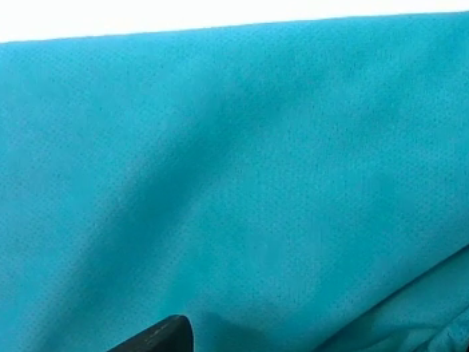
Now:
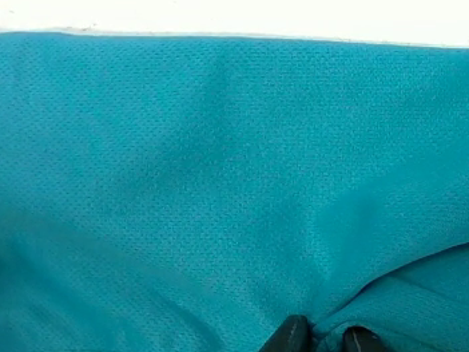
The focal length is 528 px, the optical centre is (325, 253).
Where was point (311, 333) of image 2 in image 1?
moved
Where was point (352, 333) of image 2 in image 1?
on the gripper
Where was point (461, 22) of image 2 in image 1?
out of view
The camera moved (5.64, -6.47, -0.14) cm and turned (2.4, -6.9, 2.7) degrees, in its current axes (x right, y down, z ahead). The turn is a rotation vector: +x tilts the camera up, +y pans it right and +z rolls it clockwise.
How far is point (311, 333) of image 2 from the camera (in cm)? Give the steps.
Same point in image 1: it moved, so can't triangulate
Depth ≈ 14.1 cm
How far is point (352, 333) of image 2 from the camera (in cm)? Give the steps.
Same point in image 1: it moves with the camera, so can't triangulate
Depth ≈ 12.5 cm
